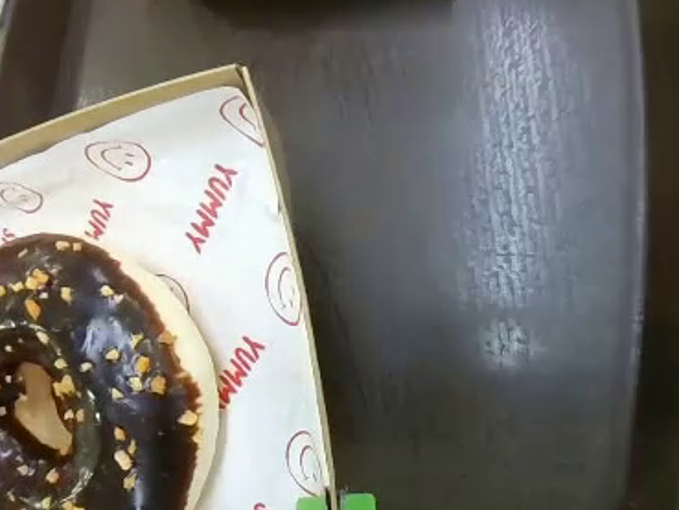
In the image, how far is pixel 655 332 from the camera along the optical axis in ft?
0.700

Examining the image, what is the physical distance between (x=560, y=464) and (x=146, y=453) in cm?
14.6

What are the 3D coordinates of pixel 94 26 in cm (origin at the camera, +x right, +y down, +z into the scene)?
(-11.4, -11.1, 29.1)

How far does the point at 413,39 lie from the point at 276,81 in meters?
0.056

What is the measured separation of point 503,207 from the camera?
0.237 metres

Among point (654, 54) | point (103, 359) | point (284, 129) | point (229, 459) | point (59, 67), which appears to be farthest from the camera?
point (59, 67)

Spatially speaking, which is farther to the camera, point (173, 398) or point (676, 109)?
point (676, 109)

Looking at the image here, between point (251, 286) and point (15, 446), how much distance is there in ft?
0.281

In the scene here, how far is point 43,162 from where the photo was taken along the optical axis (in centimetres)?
20.1

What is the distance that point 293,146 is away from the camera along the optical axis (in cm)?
25.8

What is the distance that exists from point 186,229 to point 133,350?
0.139 ft

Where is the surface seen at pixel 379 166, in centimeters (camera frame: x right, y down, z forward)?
(1.5, -3.3, 24.9)

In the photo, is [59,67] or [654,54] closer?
[654,54]

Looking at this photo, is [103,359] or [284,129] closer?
[103,359]

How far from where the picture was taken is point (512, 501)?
8.92 inches

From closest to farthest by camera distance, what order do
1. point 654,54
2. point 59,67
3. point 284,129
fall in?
point 654,54
point 284,129
point 59,67

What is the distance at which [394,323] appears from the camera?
243mm

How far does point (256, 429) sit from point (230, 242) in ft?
0.185

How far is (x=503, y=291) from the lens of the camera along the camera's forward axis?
23.4 centimetres

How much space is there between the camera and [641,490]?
209 mm

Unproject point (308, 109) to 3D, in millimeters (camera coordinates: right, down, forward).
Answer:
(-12, -57, 258)

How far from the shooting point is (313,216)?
253 mm

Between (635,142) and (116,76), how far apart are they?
0.719 ft
